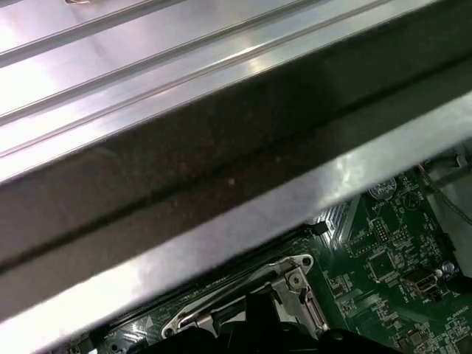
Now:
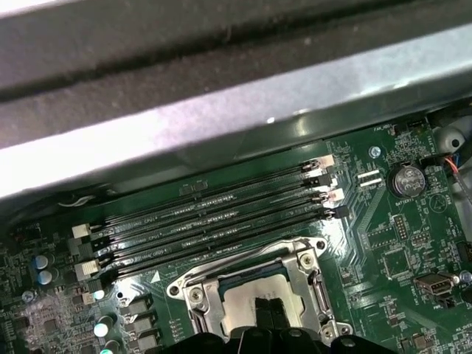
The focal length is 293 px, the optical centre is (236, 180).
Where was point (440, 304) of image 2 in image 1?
[429, 298]
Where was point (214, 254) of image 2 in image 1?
[203, 289]
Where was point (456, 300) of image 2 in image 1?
[442, 291]
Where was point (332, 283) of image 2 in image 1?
[324, 297]
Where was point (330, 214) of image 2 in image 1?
[310, 231]
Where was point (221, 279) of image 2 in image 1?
[214, 314]
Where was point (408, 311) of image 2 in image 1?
[400, 310]
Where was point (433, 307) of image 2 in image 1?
[422, 302]
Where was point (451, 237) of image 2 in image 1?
[429, 231]
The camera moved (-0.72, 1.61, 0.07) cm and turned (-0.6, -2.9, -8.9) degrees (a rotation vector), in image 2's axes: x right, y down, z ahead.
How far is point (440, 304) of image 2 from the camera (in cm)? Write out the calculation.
Same point in image 1: (429, 298)
Lens distortion: small
Corrected for the turn = (429, 298) rotated by (0.6, 2.9, 8.9) degrees = (429, 329)
Shift in y = 329 − 304 = 25 px
Pixels from centre = 329 − 180 = 149 px
Depth = (focal length × move down − pixels from centre × move ahead) ÷ shift = (293 × 1.61 − 149 × 0.07) ÷ 25 = (471.73 − 10.43) ÷ 25 = 461.3 ÷ 25 = 18.5 cm
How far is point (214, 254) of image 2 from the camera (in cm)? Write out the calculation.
Same point in image 1: (203, 289)
Lens distortion: small
Corrected for the turn = (203, 289) rotated by (0.6, 2.9, 8.9) degrees = (202, 280)
Shift in y = 280 − 254 = 26 px
Pixels from centre = 280 − 180 = 100 px
Depth = (focal length × move down − pixels from centre × move ahead) ÷ shift = (293 × 1.61 − 100 × 0.07) ÷ 26 = (471.73 − 7) ÷ 26 = 464.73 ÷ 26 = 17.9 cm
